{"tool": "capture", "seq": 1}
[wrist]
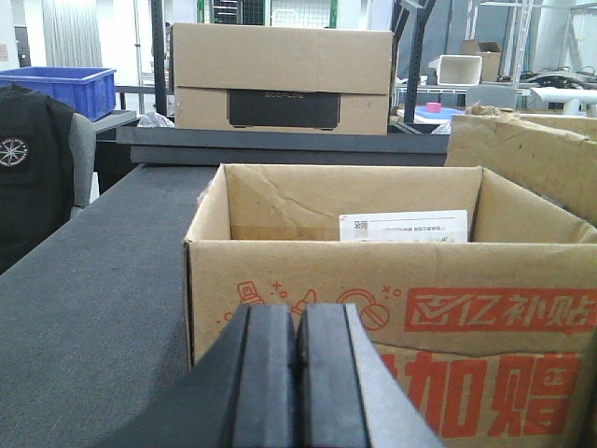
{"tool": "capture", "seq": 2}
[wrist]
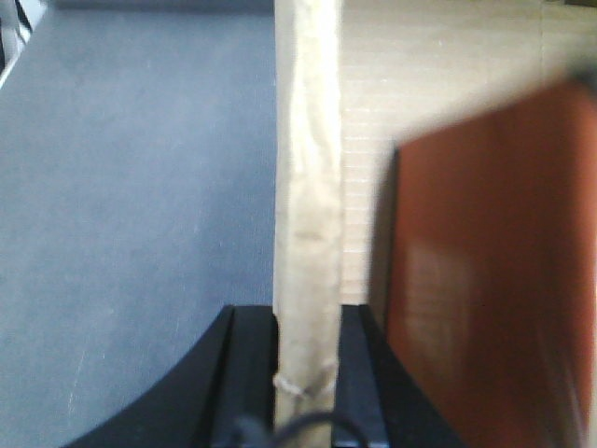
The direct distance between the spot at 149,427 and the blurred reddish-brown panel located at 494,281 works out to 147 mm.
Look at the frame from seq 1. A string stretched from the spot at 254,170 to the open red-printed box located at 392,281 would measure 173 mm.
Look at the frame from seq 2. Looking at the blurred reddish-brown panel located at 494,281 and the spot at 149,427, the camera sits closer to the spot at 149,427.
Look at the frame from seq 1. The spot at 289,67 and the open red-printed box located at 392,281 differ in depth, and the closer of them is the open red-printed box located at 392,281.
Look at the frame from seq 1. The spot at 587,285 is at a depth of 222 mm.
